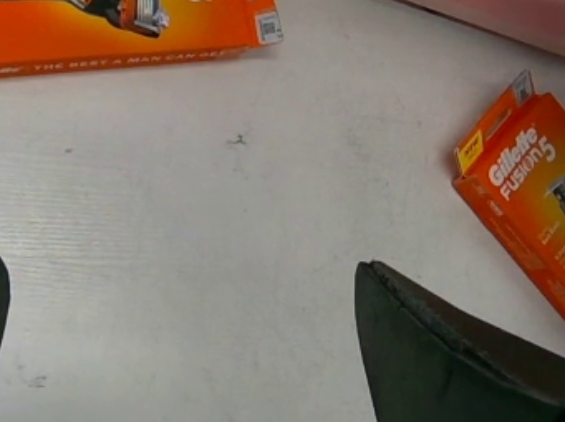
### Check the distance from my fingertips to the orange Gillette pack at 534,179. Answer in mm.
379

